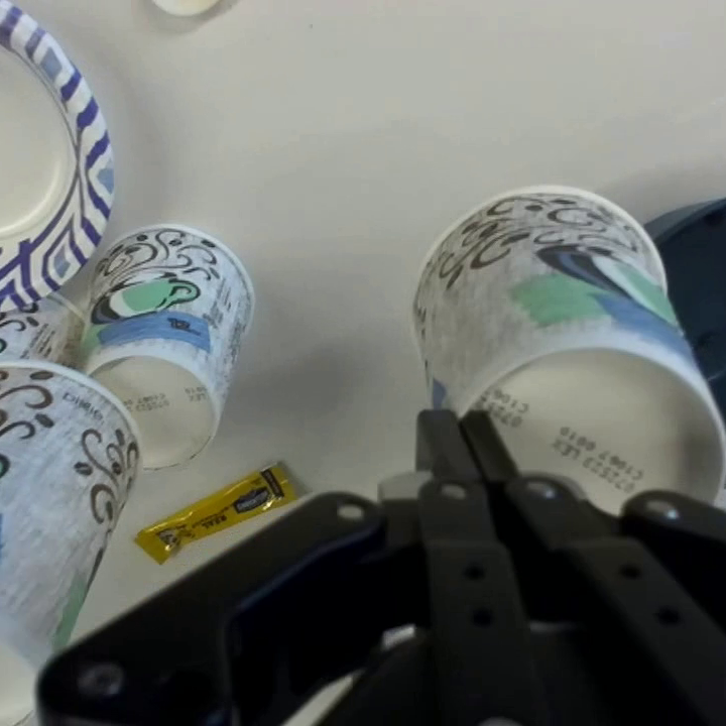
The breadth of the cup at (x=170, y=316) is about 7 centimeters.
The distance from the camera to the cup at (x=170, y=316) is 32 centimeters.
